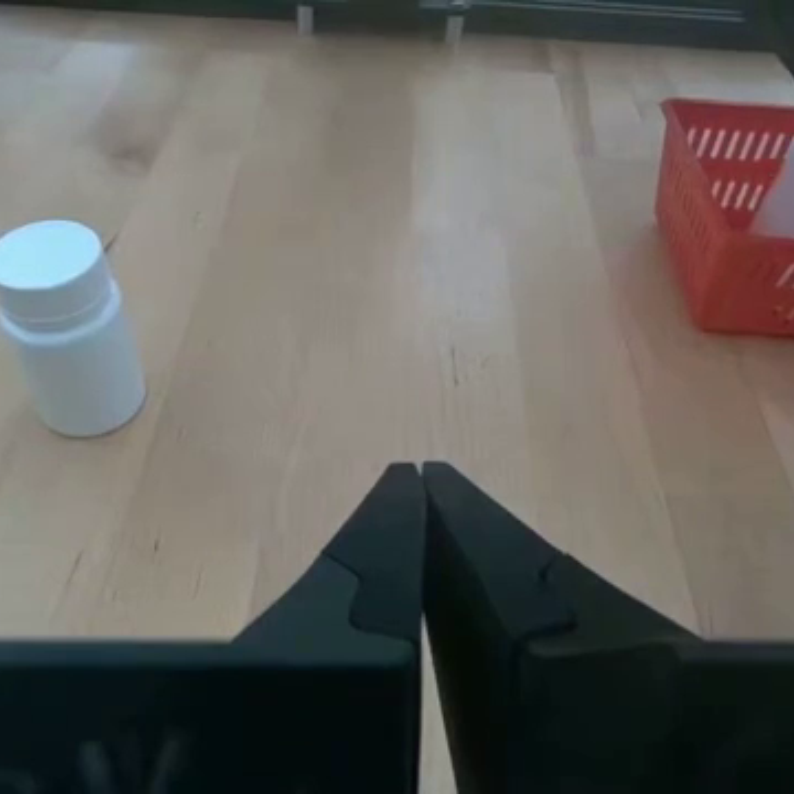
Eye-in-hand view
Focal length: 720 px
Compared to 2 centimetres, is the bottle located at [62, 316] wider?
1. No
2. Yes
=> 2.
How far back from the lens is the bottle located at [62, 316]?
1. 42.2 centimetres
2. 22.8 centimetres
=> 2.
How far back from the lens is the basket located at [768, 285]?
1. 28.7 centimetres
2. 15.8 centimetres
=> 1.
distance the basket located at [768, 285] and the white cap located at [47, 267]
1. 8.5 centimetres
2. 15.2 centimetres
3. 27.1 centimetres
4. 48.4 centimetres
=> 3.
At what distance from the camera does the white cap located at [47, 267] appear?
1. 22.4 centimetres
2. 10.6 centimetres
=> 1.
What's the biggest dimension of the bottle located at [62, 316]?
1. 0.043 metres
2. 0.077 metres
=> 2.
